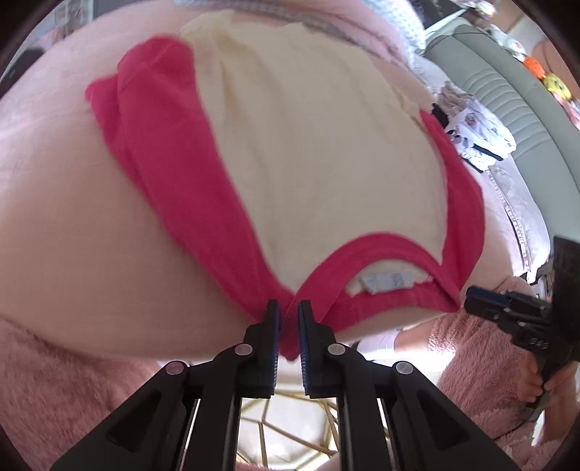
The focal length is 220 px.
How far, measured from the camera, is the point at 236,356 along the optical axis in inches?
2.67

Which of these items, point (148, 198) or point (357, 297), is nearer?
point (148, 198)

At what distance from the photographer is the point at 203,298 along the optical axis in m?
0.118

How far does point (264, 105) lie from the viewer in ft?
0.513

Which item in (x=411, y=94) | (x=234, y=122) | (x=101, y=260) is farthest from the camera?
(x=411, y=94)

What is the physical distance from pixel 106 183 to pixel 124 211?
26 millimetres

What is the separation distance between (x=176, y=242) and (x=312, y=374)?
100mm

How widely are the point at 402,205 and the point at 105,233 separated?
0.756ft

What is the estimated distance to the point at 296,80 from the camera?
0.178 m

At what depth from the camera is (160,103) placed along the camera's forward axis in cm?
12.0

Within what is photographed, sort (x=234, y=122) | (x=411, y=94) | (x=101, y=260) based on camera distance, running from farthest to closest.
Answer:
1. (x=411, y=94)
2. (x=234, y=122)
3. (x=101, y=260)

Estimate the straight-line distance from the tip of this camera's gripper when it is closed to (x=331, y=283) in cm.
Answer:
3.0

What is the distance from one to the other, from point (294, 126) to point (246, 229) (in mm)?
98

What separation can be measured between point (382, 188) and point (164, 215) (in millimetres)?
167

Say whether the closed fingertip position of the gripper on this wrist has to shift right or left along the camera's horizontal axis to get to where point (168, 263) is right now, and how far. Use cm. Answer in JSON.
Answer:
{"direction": "left", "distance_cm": 6.8}

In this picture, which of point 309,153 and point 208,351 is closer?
point 208,351

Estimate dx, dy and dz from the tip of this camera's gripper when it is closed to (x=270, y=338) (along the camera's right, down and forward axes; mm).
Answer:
(-7, 0, -50)

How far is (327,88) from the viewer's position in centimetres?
18.9

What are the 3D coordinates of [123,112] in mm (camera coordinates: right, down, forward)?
(-124, -101, 111)

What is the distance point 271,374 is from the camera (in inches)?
2.50

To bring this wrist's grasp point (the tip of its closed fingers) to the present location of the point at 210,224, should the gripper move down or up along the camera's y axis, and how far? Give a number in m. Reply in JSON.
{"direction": "up", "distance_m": 0.047}

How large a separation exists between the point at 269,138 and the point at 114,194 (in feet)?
0.375

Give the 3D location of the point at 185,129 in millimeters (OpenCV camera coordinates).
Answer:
(-68, -78, 123)

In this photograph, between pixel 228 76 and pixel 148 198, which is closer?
pixel 148 198

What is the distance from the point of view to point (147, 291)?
0.108 meters

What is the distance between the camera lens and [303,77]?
182 mm

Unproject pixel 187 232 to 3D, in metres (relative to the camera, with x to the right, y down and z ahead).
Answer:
(-0.055, -0.008, 0.113)
